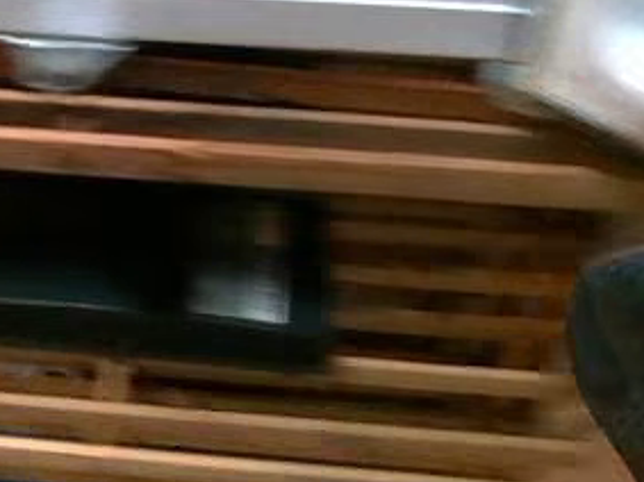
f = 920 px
Input: How far does the camera sit from pixel x=276, y=144, in centimetres? Leave out the unit.
Output: 36
Input: Pixel x=376, y=437 to pixel x=465, y=117, how far, in centimetres? Leave out the unit.
Output: 17
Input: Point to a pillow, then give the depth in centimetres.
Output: No pillow in view
Input: Locate a black box and estimate the distance from the camera (centimetres).
Output: x=121, y=283, 49 centimeters
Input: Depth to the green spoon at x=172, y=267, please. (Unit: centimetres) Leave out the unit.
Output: Can't see any green spoon
